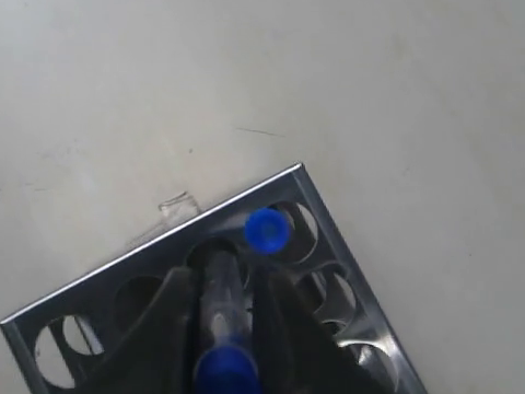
<question>distance from camera to the blue cap near (267,229)?
(a) 2.9 inches
(b) 20.7 inches
(c) 10.8 inches
(d) 5.6 inches</question>
<answer>d</answer>
<question>Can I get the width of the blue cap near (267,229)?
(a) 0.5 inches
(b) 1.0 inches</question>
<answer>a</answer>
